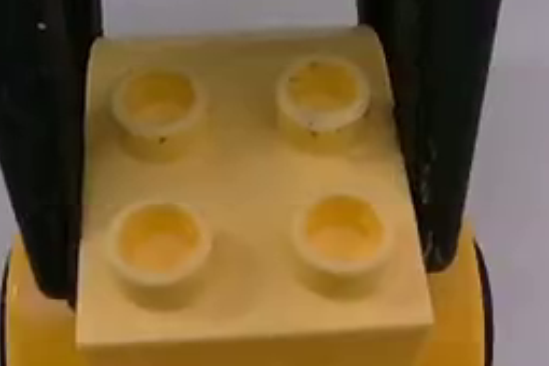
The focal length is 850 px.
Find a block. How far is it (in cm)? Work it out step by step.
Location: (252, 278)
Endpoints: (82, 230), (411, 215)
Size in the image = sqrt((411 - 82)**2 + (230 - 215)**2) = 329 px
Actual size ~ 3.2 cm
Depth = focal length * actual size / size in the image = 850 * 3.2 / 329 = 8.3 cm
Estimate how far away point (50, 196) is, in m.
0.080
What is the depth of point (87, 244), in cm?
8.2
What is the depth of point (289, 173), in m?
0.086
